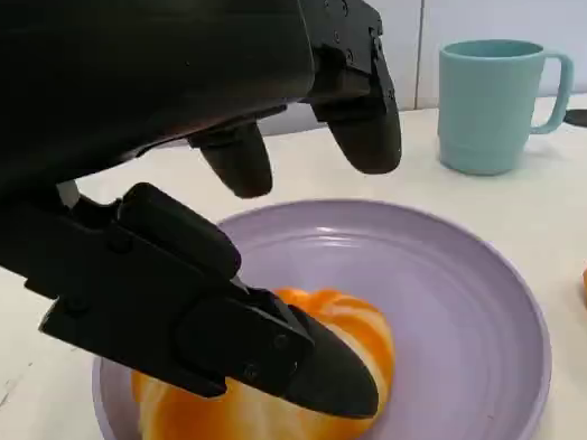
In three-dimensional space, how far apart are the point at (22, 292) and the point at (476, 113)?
approx 34.2 cm

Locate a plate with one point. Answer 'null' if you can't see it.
(460, 318)

